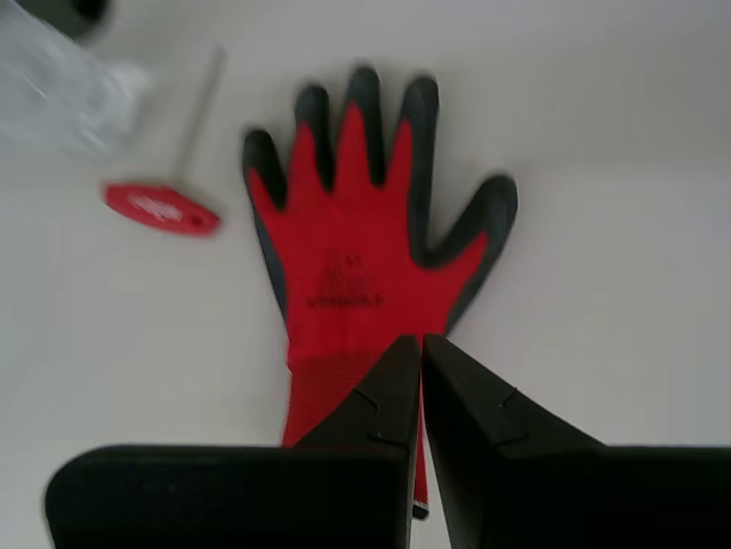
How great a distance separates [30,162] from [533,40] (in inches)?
13.06

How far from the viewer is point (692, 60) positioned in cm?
26.7

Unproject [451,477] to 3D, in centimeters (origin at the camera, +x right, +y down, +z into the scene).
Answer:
(1.3, 3.5, 7.7)

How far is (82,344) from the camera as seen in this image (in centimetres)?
27.6

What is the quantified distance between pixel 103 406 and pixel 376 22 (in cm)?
29.5

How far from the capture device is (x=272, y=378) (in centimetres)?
26.8

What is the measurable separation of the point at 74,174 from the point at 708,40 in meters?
0.404

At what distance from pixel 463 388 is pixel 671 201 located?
252 millimetres

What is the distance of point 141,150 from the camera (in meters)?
0.284

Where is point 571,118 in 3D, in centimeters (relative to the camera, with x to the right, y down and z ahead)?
(11.8, -9.5, 26.8)

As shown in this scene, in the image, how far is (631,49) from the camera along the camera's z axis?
270mm

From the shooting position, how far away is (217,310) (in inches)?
10.78

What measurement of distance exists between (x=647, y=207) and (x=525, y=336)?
0.105 m

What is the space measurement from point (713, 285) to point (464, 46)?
0.204m

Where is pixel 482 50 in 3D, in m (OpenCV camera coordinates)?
(0.066, -0.140, 0.276)

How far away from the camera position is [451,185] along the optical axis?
0.878 ft

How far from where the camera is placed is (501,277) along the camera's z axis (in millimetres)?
264

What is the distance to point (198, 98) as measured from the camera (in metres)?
0.284
